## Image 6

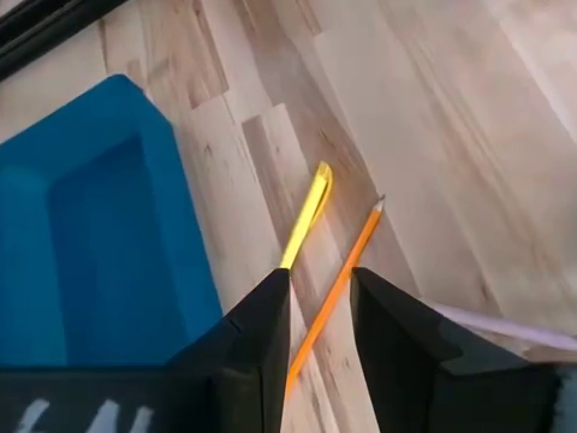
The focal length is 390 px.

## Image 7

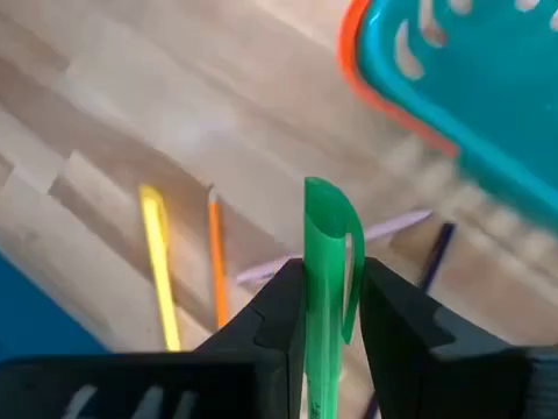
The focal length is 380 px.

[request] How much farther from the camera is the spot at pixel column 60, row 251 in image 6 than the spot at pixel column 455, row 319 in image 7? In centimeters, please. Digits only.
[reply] 33.3
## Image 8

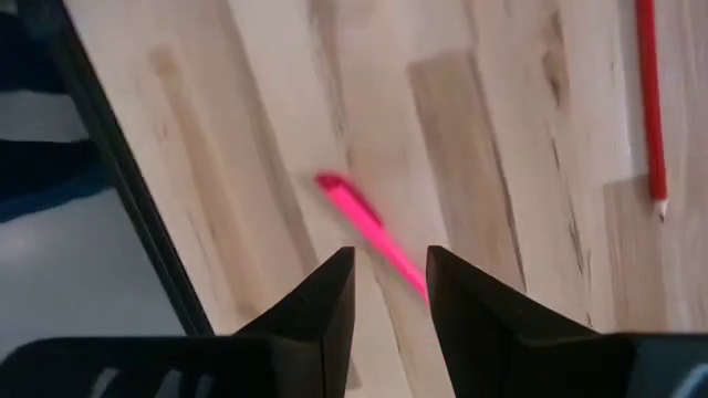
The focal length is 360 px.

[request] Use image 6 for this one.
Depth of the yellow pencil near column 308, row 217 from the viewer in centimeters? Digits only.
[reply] 31.4
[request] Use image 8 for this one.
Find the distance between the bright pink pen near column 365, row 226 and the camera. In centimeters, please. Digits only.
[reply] 23.1
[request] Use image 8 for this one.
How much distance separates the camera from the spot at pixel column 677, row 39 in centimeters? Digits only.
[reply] 19.9
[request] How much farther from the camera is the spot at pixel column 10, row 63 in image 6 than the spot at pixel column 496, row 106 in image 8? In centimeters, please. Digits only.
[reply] 27.0
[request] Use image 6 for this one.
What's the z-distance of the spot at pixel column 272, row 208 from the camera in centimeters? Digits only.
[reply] 33.2
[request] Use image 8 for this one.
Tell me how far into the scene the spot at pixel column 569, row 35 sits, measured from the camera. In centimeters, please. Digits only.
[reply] 20.2
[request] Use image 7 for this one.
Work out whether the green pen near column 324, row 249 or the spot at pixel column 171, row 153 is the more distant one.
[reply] spot at pixel column 171, row 153
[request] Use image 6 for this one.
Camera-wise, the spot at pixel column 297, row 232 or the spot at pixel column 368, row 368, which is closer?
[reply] spot at pixel column 368, row 368
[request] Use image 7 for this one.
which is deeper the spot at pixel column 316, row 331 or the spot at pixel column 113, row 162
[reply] spot at pixel column 113, row 162
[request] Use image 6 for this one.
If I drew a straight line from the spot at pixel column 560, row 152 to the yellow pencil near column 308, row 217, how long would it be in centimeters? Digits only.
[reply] 18.5
